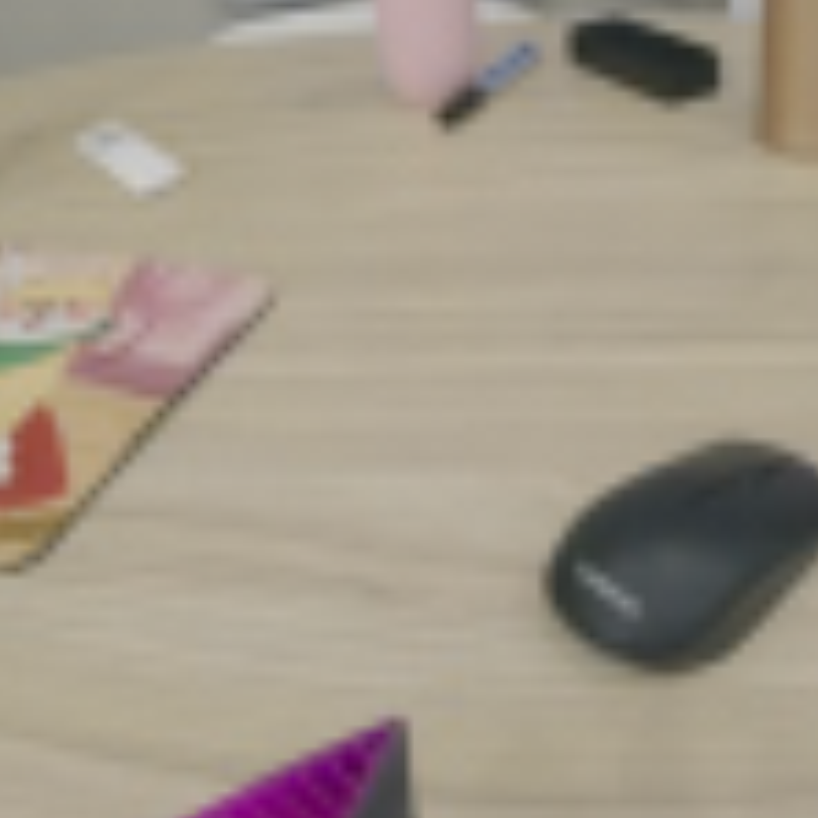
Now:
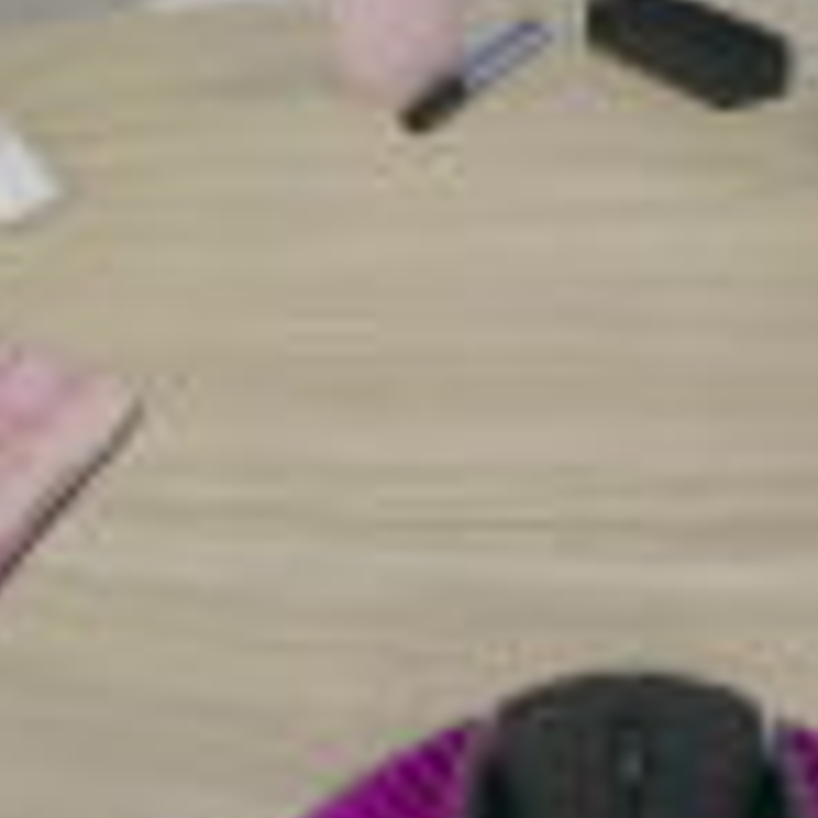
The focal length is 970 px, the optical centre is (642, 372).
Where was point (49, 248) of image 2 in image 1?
[183, 208]
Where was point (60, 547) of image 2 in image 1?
[230, 367]
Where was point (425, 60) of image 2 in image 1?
[451, 75]
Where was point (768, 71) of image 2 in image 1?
[702, 75]
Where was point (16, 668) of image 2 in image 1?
[209, 428]
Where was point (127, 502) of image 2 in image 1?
[271, 341]
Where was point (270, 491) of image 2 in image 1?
[372, 329]
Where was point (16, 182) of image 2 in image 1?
[145, 166]
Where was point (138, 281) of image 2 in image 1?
[259, 224]
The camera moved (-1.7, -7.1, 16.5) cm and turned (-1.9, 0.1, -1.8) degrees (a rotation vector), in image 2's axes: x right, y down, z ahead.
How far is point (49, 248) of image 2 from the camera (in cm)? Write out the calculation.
In image 1: (183, 208)
Lens distortion: too large to triangulate
Estimated depth: about 35.7 cm
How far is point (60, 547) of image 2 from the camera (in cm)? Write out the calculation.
In image 1: (230, 367)
Lens distortion: too large to triangulate
Estimated depth: about 23.4 cm
